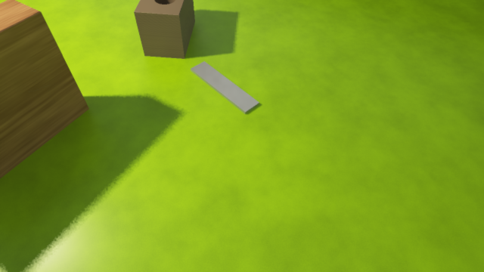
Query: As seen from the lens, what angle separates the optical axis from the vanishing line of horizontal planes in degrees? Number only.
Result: 51
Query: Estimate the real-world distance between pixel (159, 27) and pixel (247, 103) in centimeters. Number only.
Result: 15.6
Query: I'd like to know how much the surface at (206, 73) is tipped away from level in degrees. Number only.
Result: 0
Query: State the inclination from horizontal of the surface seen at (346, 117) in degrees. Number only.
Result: 0
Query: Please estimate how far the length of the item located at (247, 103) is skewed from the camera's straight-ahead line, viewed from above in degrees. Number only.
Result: 47
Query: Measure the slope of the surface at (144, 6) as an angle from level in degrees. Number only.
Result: 0
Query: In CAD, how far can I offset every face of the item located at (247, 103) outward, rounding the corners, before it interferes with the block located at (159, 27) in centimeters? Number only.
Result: 2.7
